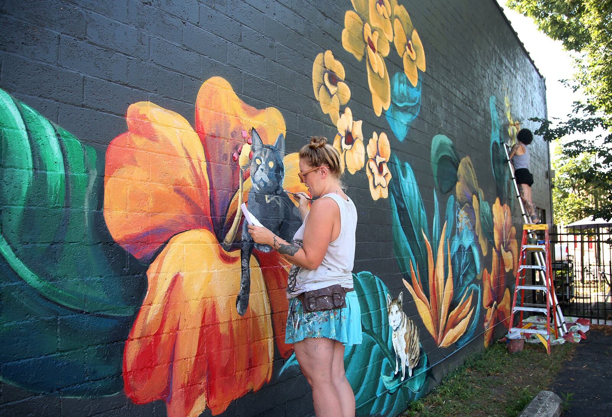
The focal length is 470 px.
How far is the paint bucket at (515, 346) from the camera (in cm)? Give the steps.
Edge pixels: (506, 344), (524, 344)
True size ≈ 27.4 cm
Size in the image = 524 - 506 = 18 px
Depth = focal length · true size / size in the image = 470 · 27.4 / 18 = 715.4 cm
